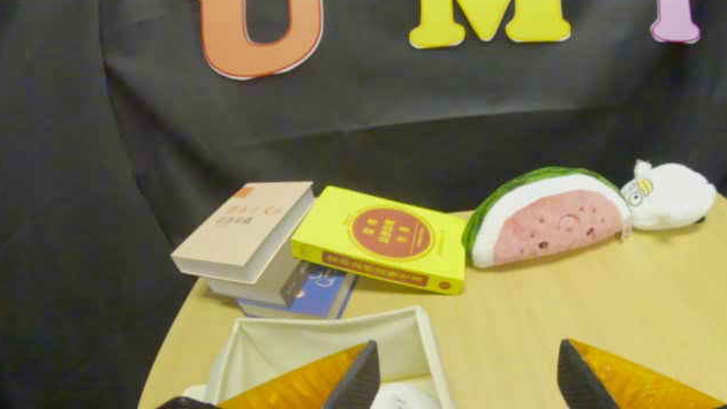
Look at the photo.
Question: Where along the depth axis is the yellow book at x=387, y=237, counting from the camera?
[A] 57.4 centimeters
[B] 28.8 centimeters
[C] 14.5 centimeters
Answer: [A]

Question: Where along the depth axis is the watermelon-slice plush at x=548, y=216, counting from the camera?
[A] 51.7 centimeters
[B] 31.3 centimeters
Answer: [A]

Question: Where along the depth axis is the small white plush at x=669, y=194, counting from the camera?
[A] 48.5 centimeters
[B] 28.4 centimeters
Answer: [A]

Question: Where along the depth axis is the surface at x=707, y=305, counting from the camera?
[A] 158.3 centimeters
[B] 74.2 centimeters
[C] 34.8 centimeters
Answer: [C]

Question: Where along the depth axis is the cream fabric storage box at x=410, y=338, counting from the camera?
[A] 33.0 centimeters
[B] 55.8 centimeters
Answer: [A]

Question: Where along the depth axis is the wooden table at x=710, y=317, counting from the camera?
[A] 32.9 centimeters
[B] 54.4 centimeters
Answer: [A]

